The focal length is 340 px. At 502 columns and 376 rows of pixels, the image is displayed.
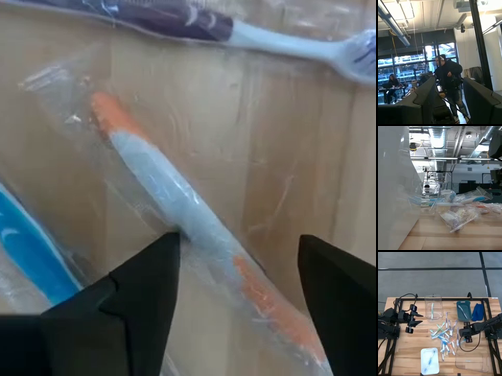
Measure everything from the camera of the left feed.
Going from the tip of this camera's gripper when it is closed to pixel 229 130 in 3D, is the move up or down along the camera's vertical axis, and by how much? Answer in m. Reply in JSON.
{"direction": "up", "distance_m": 0.037}

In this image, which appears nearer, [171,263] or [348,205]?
[171,263]

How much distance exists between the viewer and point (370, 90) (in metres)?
0.109

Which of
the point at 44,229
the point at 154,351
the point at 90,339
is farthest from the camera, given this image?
the point at 44,229

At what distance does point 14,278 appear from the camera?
103 millimetres

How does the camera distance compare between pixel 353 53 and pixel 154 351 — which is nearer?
pixel 154 351

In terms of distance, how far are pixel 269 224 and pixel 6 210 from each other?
0.261 ft

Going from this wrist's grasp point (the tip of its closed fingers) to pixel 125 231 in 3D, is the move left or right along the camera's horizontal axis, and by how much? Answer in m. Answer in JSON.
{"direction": "left", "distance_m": 0.036}

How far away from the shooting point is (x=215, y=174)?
4.20 inches

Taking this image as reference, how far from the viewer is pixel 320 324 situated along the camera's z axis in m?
0.087

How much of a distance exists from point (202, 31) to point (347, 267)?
75 millimetres

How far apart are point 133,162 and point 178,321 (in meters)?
0.056

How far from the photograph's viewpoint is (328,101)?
0.353 ft

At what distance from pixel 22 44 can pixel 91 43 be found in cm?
1.7

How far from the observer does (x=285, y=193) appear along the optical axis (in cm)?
11.2

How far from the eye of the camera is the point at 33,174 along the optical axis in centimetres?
9.8

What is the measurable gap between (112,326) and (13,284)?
2.54 inches

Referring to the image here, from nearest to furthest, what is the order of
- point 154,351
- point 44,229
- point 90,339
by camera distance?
point 90,339 → point 154,351 → point 44,229

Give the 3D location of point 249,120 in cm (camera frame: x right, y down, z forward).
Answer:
(1.9, -2.1, 10.5)

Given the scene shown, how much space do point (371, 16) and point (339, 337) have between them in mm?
97

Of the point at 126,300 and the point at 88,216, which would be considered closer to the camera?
the point at 126,300

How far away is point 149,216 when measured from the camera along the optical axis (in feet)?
0.347

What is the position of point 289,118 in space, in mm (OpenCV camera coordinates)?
(32, -22, 107)

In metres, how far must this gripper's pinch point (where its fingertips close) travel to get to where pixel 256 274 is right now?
0.015

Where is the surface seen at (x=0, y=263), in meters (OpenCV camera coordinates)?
(-0.055, 0.022, 0.102)

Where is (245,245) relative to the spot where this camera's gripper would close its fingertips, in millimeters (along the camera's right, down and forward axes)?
(2, 0, 5)

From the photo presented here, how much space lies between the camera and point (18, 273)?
0.338 feet
